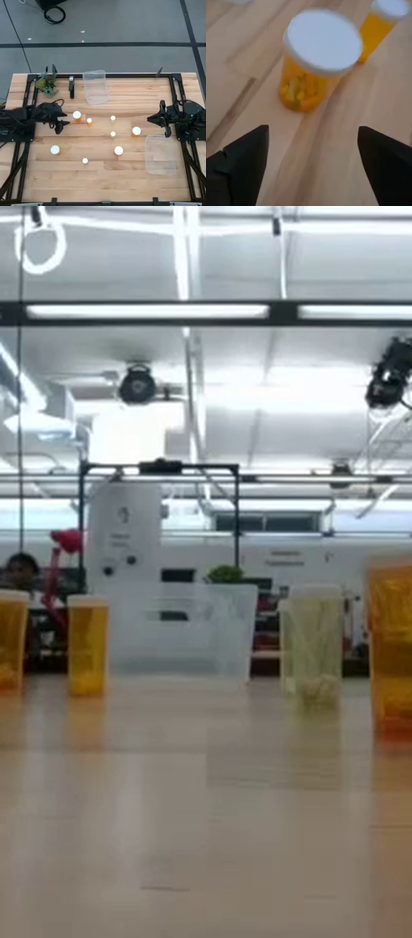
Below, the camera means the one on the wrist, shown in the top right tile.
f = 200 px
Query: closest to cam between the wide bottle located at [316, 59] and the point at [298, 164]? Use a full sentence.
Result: Of the wide bottle located at [316, 59] and the point at [298, 164], the camera is closer to the wide bottle located at [316, 59].
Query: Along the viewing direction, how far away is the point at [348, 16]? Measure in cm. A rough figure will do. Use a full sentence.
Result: Seen from the camera, the point at [348, 16] lies at a depth of 24 centimetres.
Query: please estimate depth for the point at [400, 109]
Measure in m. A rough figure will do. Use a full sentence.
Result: The distance from the camera to the point at [400, 109] is 0.20 metres.
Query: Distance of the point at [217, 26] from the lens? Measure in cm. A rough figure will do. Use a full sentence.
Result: From the viewpoint of this photo, the point at [217, 26] is 19 centimetres away.
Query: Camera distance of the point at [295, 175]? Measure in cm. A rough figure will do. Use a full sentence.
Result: The point at [295, 175] appears at a camera distance of 15 centimetres.
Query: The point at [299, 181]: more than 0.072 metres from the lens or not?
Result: Yes
